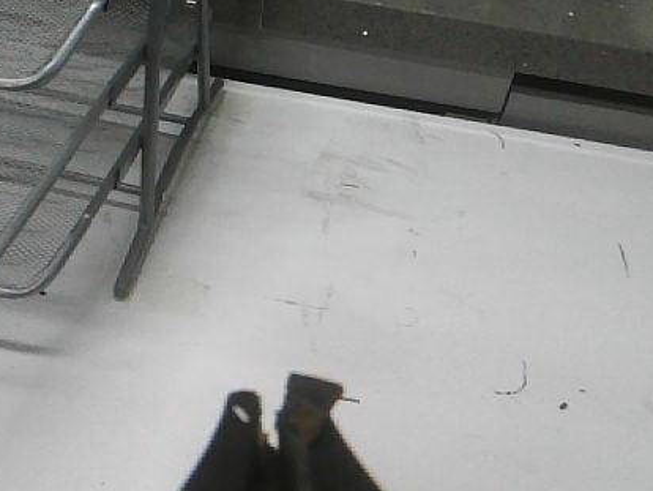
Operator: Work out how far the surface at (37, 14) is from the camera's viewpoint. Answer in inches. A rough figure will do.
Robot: 16 inches
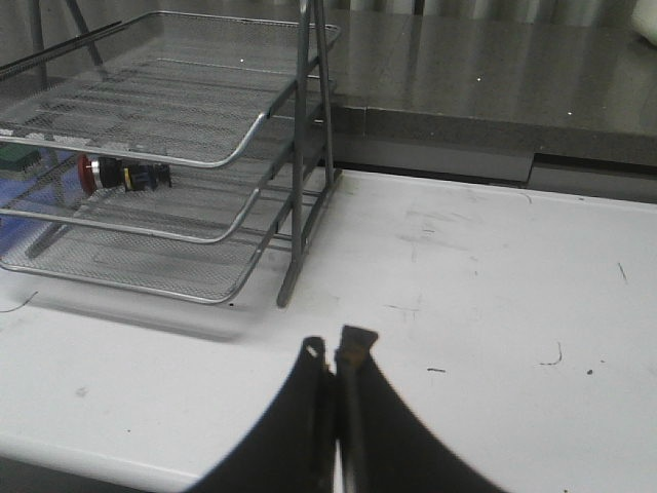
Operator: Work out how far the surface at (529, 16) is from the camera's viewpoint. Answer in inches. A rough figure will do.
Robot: 45 inches
